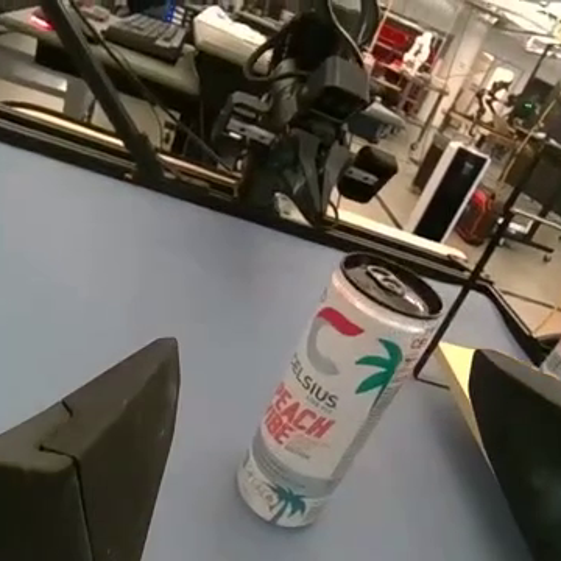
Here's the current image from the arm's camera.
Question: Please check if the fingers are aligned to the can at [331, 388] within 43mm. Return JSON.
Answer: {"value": false}

